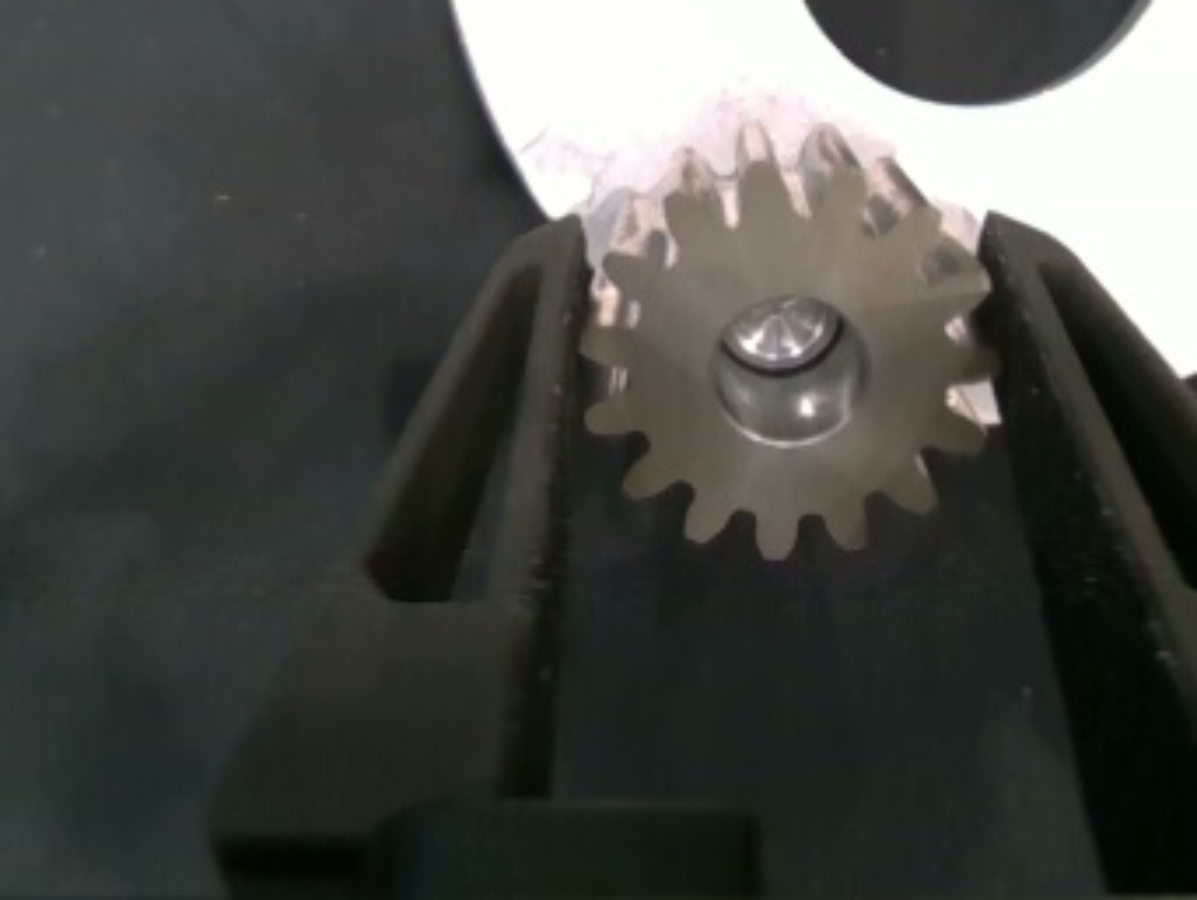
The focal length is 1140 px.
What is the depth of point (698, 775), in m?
0.181
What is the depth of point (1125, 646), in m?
0.079
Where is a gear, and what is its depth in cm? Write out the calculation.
Location: (792, 288)
Endpoints: (785, 173), (785, 555)
Size in pixels = 555 - 173 = 382 px
Actual size ≈ 3.9 cm
Depth = focal length × actual size / size in pixels = 1140 × 3.9 / 382 = 11.6 cm
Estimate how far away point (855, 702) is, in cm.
17.6
